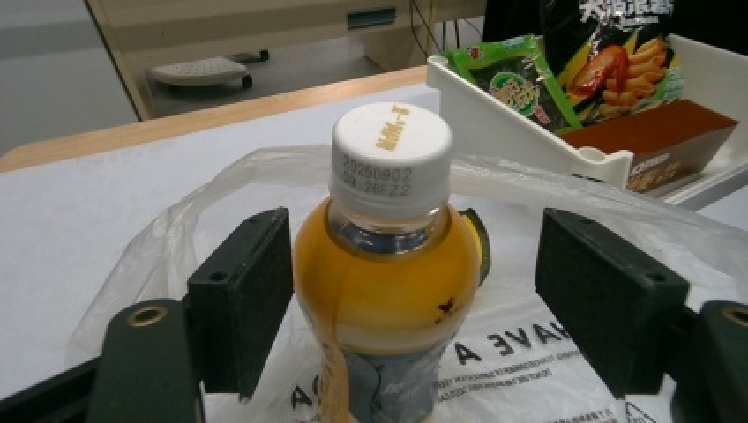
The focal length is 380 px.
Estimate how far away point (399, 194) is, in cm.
9.0
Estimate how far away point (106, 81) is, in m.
1.19
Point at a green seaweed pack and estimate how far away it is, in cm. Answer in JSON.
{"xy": [505, 66], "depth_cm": 36.9}
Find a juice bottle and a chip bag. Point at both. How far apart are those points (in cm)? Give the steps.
Juice bottle: pixel (388, 267), depth ≈ 10.3 cm
Chip bag: pixel (611, 59), depth ≈ 36.2 cm
Offset across the image ≈ 27.4 cm
Depth offset = 36.2 − 10.3 = 25.9 cm
Distance = √(offset across the image² + depth offset²) = √(27.4² + 25.9²) = 37.7 cm
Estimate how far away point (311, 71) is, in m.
1.97
